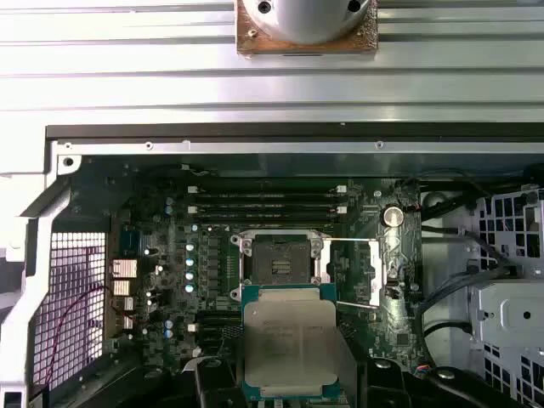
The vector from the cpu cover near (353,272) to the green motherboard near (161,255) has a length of 0.195 meters.
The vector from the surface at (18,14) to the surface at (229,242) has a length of 0.364 meters.
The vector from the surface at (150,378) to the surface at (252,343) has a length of 0.058 meters.
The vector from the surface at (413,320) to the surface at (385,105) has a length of 0.230 meters.
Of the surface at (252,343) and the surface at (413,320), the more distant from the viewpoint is the surface at (413,320).
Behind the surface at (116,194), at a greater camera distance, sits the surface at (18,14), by 0.105 meters.
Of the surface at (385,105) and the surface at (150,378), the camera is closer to the surface at (150,378).
